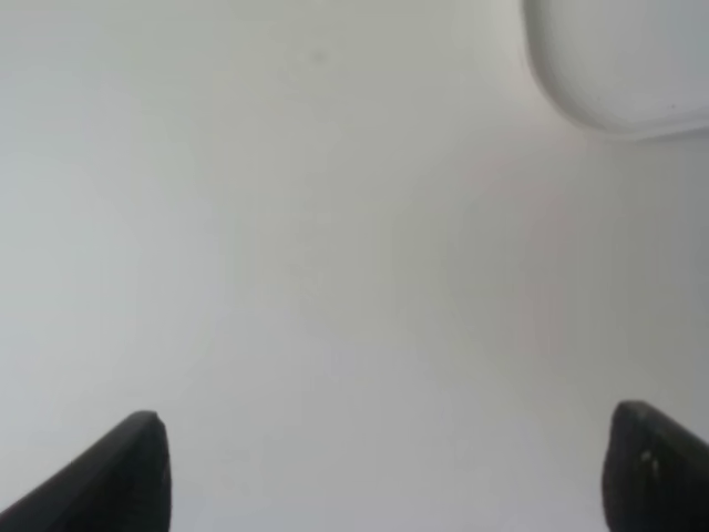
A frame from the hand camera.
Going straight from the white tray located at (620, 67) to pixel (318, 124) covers one hundred two millimetres.
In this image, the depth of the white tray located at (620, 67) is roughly two hundred twenty-five millimetres.
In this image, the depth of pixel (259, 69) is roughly two hundred twenty-nine millimetres.
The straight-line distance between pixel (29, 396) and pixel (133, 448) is one hundred seventy-five millimetres.
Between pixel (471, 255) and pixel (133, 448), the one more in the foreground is pixel (133, 448).
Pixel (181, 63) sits two hundred twenty-nine millimetres from the camera.
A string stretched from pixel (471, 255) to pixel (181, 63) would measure one hundred nineteen millimetres.
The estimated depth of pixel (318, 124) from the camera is two hundred thirty-one millimetres.
